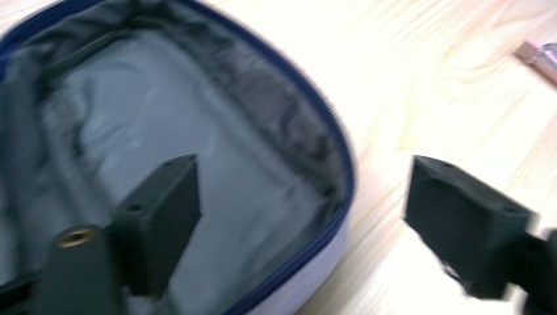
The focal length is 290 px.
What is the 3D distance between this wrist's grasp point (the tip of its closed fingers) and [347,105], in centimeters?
9.8

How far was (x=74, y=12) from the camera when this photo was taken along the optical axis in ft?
0.706

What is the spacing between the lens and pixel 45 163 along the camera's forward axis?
181mm

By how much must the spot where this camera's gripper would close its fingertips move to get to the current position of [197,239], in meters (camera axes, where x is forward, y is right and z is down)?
(0.019, -0.047, 0.031)

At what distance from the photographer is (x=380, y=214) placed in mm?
154

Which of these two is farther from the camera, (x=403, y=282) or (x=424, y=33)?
(x=424, y=33)

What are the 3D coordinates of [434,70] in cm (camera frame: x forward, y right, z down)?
(21.0, 11.5, -6.5)

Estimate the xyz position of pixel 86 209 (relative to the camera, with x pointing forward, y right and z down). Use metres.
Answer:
(0.161, -0.109, 0.029)

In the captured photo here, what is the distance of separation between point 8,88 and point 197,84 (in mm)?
129

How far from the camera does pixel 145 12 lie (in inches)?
9.24

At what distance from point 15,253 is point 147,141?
87mm

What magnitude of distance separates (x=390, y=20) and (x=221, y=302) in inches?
9.72

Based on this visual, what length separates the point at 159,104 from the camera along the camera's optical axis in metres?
0.202

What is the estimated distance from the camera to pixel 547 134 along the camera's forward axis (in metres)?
0.181

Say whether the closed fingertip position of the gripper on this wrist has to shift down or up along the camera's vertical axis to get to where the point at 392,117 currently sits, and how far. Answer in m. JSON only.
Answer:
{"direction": "up", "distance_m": 0.034}

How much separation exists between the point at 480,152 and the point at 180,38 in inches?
8.98

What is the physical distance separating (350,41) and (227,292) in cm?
20.2

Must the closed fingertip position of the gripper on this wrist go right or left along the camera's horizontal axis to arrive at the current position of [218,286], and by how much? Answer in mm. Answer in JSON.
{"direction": "left", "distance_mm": 34}

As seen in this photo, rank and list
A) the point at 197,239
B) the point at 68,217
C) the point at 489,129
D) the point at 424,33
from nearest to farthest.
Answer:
the point at 197,239, the point at 68,217, the point at 489,129, the point at 424,33

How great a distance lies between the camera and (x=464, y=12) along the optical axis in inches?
9.70

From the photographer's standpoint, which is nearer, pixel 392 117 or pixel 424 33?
pixel 392 117

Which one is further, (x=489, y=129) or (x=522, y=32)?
(x=522, y=32)

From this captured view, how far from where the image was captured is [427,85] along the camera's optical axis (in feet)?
0.664

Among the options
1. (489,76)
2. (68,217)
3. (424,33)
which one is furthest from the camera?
(424,33)

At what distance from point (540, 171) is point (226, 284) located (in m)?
0.189

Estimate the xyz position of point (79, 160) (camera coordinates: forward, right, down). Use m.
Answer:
(0.181, -0.127, 0.002)

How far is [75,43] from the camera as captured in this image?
0.221 metres
